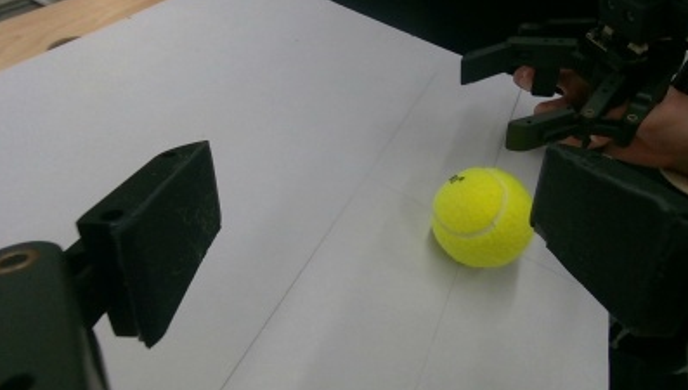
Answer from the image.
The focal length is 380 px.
Q1. Of the spot at pixel (x=595, y=78) and the spot at pixel (x=125, y=233), which lies nearer to the camera?
[A] the spot at pixel (x=595, y=78) [B] the spot at pixel (x=125, y=233)
A1. B

Q2. camera-to-spot at pixel (x=271, y=123) minus camera-to-spot at pixel (x=534, y=333)?
[A] 144 mm [B] 83 mm
A2. B

Q3. Which of the spot at pixel (x=473, y=208) or the spot at pixel (x=441, y=91) is the shorter distance from the camera?
[A] the spot at pixel (x=473, y=208) [B] the spot at pixel (x=441, y=91)
A3. A

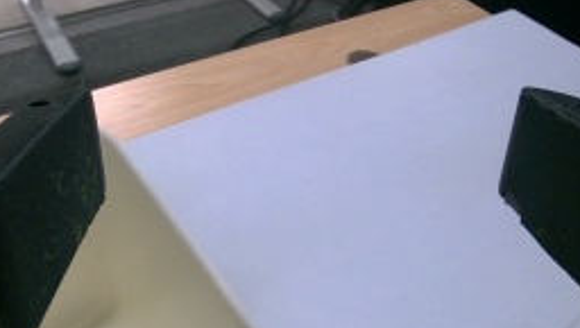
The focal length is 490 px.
Q4. Of the spot at pixel (x=275, y=286) and the spot at pixel (x=488, y=32), which lies nearer to the camera?
[A] the spot at pixel (x=488, y=32) [B] the spot at pixel (x=275, y=286)
A4. B

Q5. Which of the spot at pixel (x=386, y=288) or the spot at pixel (x=234, y=39) is the shorter distance from the camera?
[A] the spot at pixel (x=386, y=288) [B] the spot at pixel (x=234, y=39)
A5. A

